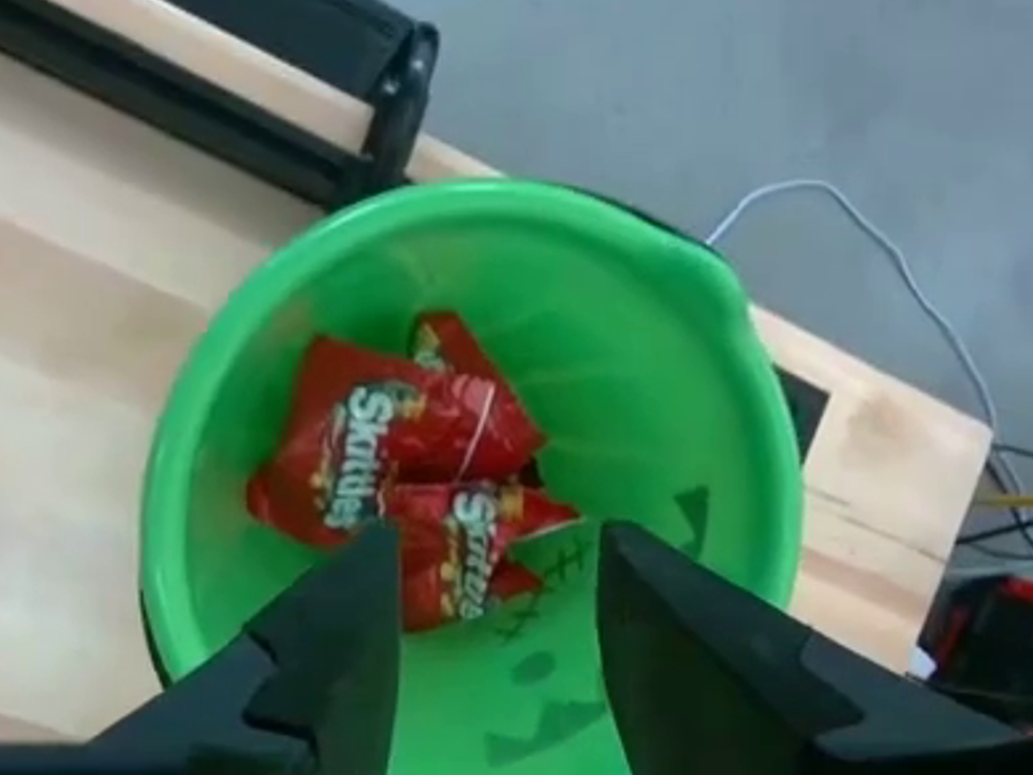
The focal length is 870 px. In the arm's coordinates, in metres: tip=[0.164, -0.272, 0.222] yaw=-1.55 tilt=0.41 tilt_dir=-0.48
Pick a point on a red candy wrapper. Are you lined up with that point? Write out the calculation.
Red candy wrapper: pixel (383, 415)
Spot straight below the gripper: (357, 474)
Offset right in the image ~ 0.007 m
Offset up in the image ~ 0.020 m
Image right, in the arm's axes = (cos(yaw), sin(yaw)) = (cos(-1.55), sin(-1.55)) = (0.021, -1.000)
Image up, in the arm's axes = (-sin(yaw), cos(yaw)) = (1.000, 0.021)
Move = offset right * image right + offset up * image up = 0.007 * (0.021, -1.000) + 0.020 * (1.000, 0.021) = (0.020, -0.007) m
Goal = tip + move = (0.164, -0.272) + (0.020, -0.007) = (0.184, -0.279) m
Length of the move = sqrt(0.020**2 + (-0.007)**2) = 0.021 m
Lined up (within 0.02 m)? 0.021 >= 0.02, so no
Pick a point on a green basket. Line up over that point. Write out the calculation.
Green basket: pixel (604, 306)
Spot straight below the gripper: (357, 474)
Offset right in the image ~ 0.065 m
Offset up in the image ~ 0.051 m
Image right, in the arm's axes = (cos(yaw), sin(yaw)) = (cos(-1.55), sin(-1.55)) = (0.021, -1.000)
Image up, in the arm's axes = (-sin(yaw), cos(yaw)) = (1.000, 0.021)
Move = offset right * image right + offset up * image up = 0.065 * (0.021, -1.000) + 0.051 * (1.000, 0.021) = (0.052, -0.064) m
Goal = tip + move = (0.164, -0.272) + (0.052, -0.064) = (0.216, -0.336) m
Length of the move = sqrt(0.052**2 + (-0.064)**2) = 0.082 m
Lined up to begin with (within 0.02 m)? 0.082 >= 0.02, so no
